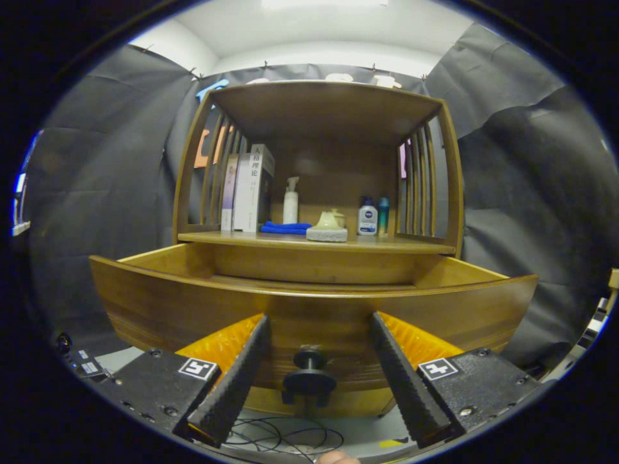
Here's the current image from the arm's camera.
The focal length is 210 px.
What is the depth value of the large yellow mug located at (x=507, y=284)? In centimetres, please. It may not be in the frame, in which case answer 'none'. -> none
